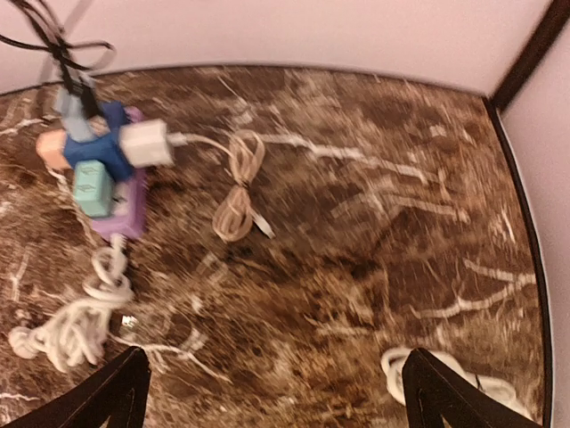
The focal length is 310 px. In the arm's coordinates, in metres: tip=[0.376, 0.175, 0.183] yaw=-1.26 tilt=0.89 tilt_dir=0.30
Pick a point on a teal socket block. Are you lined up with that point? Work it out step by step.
Teal socket block: at (93, 185)
Going straight down, the gripper lands at: (275, 358)
Error right in the picture: about -0.161 m
Error up in the picture: about 0.131 m
Picture right, in the arm's axes = (cos(yaw), sin(yaw)) = (cos(-1.26), sin(-1.26)) = (0.306, -0.952)
Picture up, in the arm's axes = (-sin(yaw), cos(yaw)) = (0.952, 0.306)
Move = error right * picture right + error up * picture up = -0.161 * (0.306, -0.952) + 0.131 * (0.952, 0.306) = (0.075, 0.193) m
New position = tip + move = (0.376, 0.175) + (0.075, 0.193) = (0.451, 0.368) m
Distance to move = sqrt(0.075^2 + 0.193^2) = 0.207 m
Lined up (within 0.02 m)? 0.207 >= 0.02, so no
